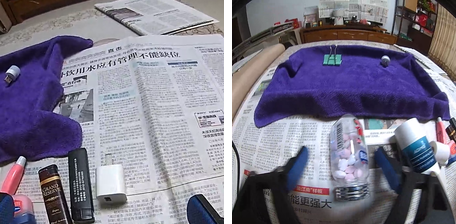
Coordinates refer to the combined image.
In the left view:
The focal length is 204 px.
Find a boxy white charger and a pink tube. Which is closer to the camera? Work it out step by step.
Boxy white charger: pixel (111, 184), depth ≈ 16.8 cm
Pink tube: pixel (14, 175), depth ≈ 20.7 cm
Depths: 16.8 < 20.7
Closer to the camera: boxy white charger
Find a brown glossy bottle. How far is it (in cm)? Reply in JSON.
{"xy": [56, 202], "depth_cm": 18.4}
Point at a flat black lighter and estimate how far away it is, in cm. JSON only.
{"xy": [81, 186], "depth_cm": 18.8}
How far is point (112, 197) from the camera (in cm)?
16.8
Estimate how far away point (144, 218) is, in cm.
16.8
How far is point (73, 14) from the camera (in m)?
0.48
